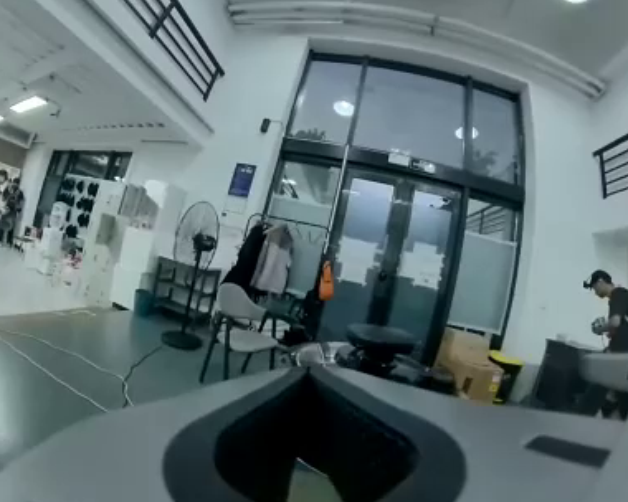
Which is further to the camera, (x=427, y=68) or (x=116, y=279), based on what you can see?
(x=427, y=68)

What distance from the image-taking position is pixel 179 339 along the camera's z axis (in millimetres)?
2223

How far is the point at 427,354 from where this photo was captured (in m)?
2.93

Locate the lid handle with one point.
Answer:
(377, 337)

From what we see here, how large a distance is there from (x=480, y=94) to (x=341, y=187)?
2847 mm

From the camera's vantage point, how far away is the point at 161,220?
9.344ft

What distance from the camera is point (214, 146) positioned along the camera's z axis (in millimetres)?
3144

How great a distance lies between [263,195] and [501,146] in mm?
3583

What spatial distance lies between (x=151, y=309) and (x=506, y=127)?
5.66 metres

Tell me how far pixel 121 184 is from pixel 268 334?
2.81 meters

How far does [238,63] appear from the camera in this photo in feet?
10.67

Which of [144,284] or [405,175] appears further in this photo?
[405,175]

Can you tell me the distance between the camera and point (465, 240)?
3.04m

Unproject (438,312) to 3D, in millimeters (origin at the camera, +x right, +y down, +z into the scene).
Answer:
(1595, 794, 2970)

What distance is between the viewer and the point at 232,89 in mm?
3208

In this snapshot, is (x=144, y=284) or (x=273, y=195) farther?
(x=273, y=195)

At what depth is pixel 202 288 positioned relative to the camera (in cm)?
271.8

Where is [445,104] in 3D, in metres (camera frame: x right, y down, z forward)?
(2.013, -2.217, 3.233)
